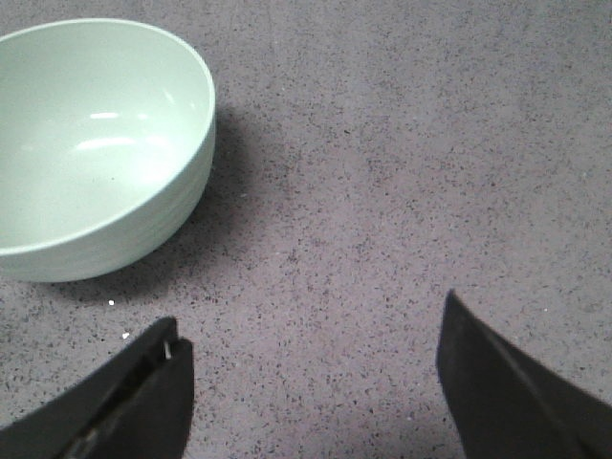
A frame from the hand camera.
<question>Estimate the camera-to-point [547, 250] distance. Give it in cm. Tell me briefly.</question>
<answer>33.3 cm or so.</answer>
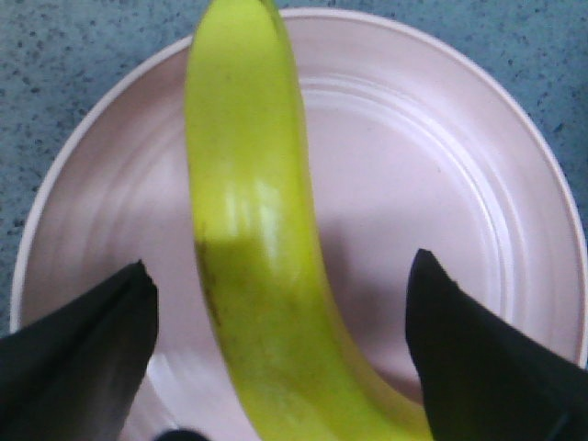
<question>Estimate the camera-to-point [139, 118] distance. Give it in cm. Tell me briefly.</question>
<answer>15.1 cm or so.</answer>
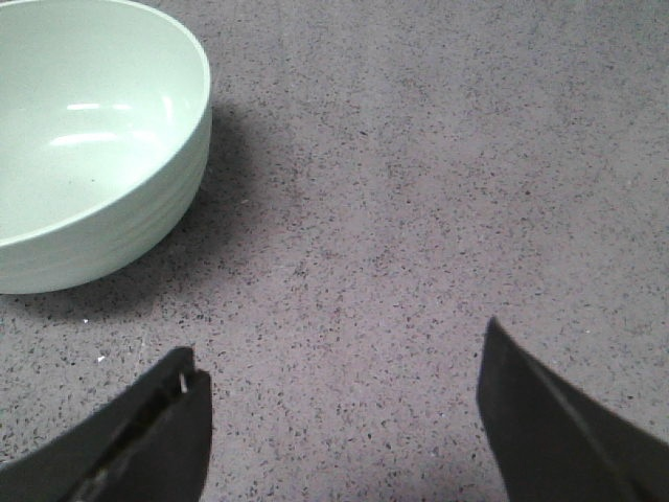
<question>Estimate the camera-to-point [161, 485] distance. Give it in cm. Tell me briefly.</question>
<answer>9.0 cm or so.</answer>
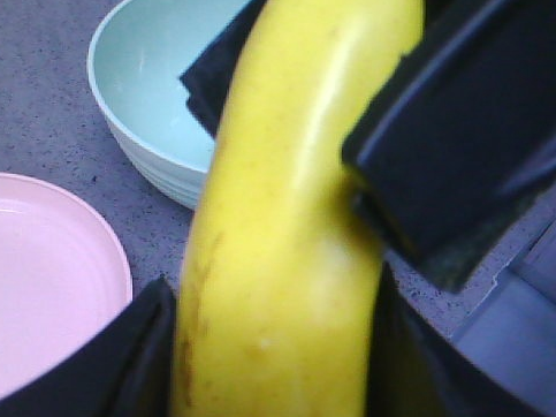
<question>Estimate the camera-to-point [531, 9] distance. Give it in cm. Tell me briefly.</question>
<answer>7.5 cm or so.</answer>
